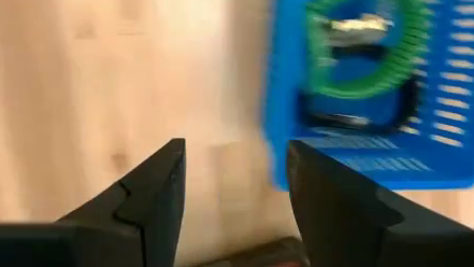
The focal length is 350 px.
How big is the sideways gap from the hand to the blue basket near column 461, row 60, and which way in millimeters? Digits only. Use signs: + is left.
-124
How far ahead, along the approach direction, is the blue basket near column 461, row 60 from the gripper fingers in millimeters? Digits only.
80
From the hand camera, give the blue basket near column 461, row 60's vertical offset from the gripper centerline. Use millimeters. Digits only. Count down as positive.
-9
